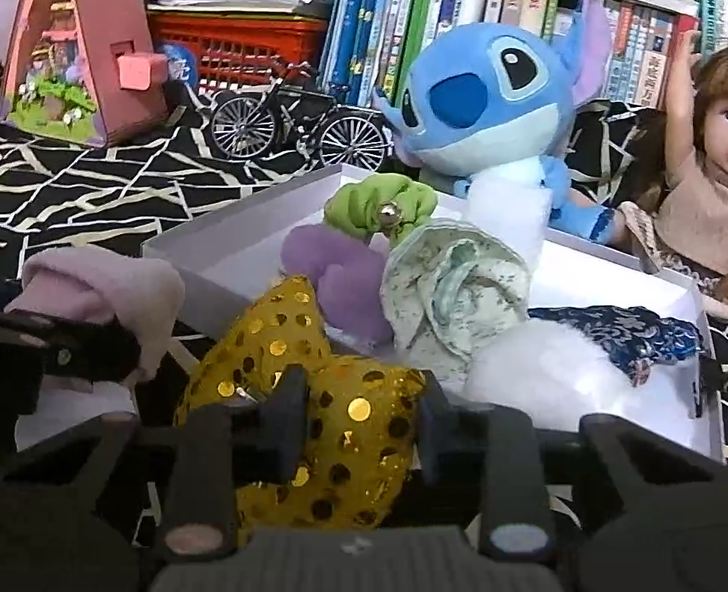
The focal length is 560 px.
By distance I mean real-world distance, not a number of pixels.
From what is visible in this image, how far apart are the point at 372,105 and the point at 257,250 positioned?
0.246 metres

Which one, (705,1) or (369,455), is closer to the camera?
(369,455)

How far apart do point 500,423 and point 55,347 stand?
0.119 metres

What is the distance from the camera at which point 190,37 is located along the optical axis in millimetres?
554

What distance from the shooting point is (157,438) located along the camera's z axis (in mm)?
87

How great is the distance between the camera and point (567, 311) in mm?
300

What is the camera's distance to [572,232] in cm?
39.3

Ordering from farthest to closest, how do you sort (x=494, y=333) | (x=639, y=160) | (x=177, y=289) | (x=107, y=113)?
(x=107, y=113), (x=639, y=160), (x=494, y=333), (x=177, y=289)

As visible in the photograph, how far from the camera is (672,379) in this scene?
0.291 m

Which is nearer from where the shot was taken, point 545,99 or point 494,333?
point 494,333

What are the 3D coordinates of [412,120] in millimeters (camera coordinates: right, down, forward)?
(39, -138, 427)

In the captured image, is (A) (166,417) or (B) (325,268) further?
(B) (325,268)

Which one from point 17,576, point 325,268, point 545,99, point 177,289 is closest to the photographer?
point 17,576

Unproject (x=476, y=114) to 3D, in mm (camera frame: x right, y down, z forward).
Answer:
(83, -132, 386)

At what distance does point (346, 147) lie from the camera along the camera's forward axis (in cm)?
51.4

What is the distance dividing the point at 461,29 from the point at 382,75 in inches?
5.38

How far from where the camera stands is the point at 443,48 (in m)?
0.399

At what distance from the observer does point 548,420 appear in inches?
8.27

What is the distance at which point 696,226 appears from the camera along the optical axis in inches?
14.76

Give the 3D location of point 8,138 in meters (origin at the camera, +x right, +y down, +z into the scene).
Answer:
(-0.375, -0.157, 0.484)

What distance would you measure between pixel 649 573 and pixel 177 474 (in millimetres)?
61

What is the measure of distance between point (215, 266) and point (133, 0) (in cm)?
37.6
